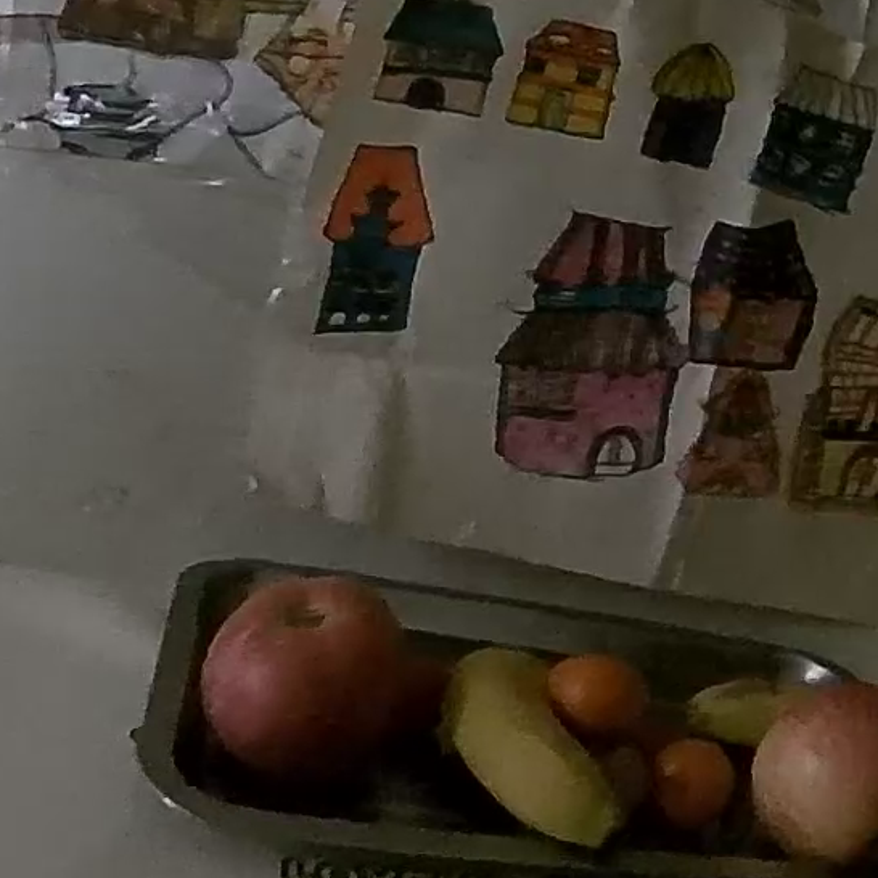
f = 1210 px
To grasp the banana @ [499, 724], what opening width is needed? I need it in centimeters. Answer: 3.2 centimeters.
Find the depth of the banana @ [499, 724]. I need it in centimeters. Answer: 37.2 centimeters.
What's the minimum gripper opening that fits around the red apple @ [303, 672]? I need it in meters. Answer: 0.064 meters.
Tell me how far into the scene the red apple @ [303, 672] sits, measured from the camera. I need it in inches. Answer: 14.6 inches.
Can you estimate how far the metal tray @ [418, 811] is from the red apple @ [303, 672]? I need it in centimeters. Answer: 5.7 centimeters.
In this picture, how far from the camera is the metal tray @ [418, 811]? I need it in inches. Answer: 14.8 inches.
